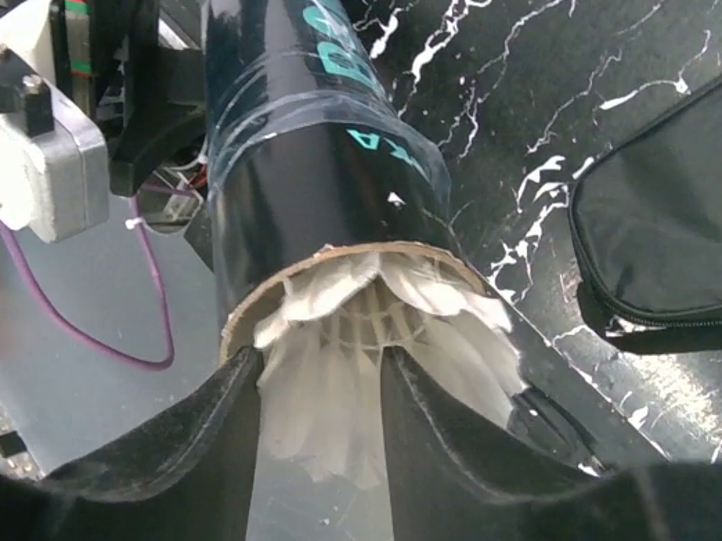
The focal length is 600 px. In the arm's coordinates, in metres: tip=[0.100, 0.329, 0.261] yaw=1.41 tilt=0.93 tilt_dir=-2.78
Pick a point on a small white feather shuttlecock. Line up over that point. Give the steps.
Small white feather shuttlecock: pixel (372, 302)
Where the gripper would land: (346, 353)
Gap right in the image ≈ 0.004 m
Gap up in the image ≈ 0.013 m
Image right, in the arm's axes = (cos(yaw), sin(yaw)) = (cos(1.41), sin(1.41)) = (0.160, 0.987)
Image up, in the arm's axes = (-sin(yaw), cos(yaw)) = (-0.987, 0.160)
Move = gap right × image right + gap up × image up = 0.004 × (0.160, 0.987) + 0.013 × (-0.987, 0.160) = (-0.012, 0.006) m
New position = tip + move = (0.100, 0.329) + (-0.012, 0.006) = (0.088, 0.335) m
Length of the move = √((-0.012)² + 0.006²) = 0.013 m
Lined up before the move (within 0.02 m)? 0.013 < 0.02, so yes
